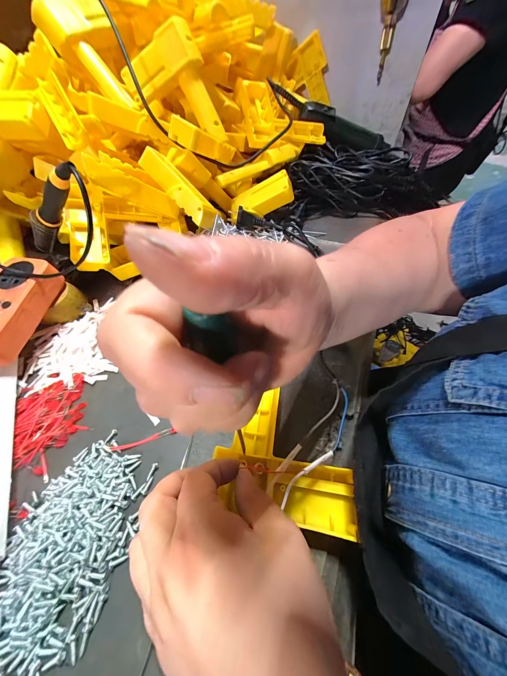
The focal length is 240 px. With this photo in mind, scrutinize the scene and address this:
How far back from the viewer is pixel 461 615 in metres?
0.12

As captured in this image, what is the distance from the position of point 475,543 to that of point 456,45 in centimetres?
123.5

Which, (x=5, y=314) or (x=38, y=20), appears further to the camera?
(x=38, y=20)

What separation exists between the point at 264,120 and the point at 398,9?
0.936 ft

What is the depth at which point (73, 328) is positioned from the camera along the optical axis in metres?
0.31

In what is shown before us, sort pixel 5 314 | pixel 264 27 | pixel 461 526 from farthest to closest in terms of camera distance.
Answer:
pixel 264 27
pixel 5 314
pixel 461 526

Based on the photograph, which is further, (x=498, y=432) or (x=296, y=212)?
(x=296, y=212)

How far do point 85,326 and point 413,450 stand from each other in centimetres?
37.1

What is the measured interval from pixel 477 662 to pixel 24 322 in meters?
0.42

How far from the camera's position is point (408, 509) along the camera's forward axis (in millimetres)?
154

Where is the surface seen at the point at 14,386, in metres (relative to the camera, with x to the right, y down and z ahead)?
(-0.260, 0.053, 0.260)

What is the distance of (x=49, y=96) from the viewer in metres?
0.31

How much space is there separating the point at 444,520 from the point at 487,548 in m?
0.02

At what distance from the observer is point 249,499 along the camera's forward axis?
0.15m

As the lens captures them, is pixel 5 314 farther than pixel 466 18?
No

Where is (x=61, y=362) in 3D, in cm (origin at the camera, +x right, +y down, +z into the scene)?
(-22.7, 2.9, 28.3)

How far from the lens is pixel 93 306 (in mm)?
337

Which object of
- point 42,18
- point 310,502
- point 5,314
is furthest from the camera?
point 42,18

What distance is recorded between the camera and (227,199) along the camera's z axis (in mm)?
418

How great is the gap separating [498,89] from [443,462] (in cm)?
175.1

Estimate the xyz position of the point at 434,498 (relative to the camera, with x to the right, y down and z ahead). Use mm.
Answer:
(109, 96, 143)

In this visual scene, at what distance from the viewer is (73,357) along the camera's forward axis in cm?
28.4

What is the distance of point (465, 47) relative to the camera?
0.73 meters
